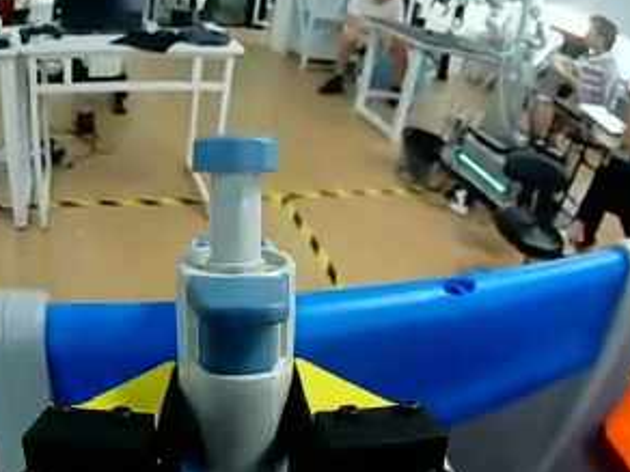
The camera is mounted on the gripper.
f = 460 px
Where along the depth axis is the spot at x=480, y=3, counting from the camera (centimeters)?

Its depth is about 233.9 centimeters.

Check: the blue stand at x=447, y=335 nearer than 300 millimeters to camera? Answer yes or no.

Yes.

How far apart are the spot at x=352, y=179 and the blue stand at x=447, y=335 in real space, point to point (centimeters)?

Around 240.3 centimeters.

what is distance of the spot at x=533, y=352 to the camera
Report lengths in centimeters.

It's about 18.6 centimeters away.

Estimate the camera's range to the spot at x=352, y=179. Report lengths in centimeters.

Depth: 252.8 centimeters.

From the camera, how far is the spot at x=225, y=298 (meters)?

0.091 meters.

